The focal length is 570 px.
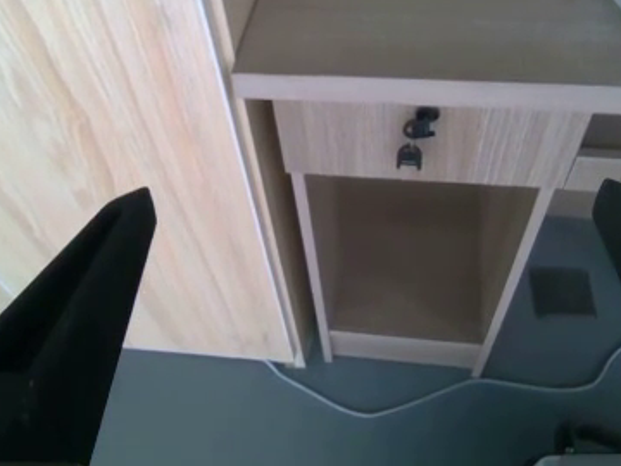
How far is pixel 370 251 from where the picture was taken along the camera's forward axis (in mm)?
1078

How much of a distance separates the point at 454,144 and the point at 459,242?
1.795 feet

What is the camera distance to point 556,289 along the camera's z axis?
115.0cm

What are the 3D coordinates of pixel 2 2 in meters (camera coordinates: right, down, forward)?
(-0.253, -0.189, 0.462)

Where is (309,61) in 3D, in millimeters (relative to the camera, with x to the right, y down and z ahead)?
(-1, -157, 516)

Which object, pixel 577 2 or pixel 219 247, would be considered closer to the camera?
pixel 577 2

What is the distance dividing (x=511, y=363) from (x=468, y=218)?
0.947ft

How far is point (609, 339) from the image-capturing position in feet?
3.558

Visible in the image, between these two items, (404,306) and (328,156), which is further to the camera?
(404,306)

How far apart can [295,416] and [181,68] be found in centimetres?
71.6

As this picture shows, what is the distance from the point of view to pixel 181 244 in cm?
71.1

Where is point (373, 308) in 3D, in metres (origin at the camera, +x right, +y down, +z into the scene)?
(0.113, 0.135, 1.009)

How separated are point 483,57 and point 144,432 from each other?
853mm

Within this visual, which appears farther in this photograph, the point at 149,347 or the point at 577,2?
the point at 149,347

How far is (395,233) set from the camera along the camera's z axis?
1.100 meters

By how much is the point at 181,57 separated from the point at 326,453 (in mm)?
741

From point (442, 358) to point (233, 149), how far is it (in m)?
0.626

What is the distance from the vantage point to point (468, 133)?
1.796 ft

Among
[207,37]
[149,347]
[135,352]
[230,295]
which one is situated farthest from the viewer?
[135,352]

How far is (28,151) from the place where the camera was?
60.2cm

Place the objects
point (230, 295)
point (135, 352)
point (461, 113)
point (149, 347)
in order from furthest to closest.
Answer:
point (135, 352) → point (149, 347) → point (230, 295) → point (461, 113)

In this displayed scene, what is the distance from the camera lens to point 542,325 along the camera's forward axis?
1.111 m

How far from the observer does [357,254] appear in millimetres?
1073
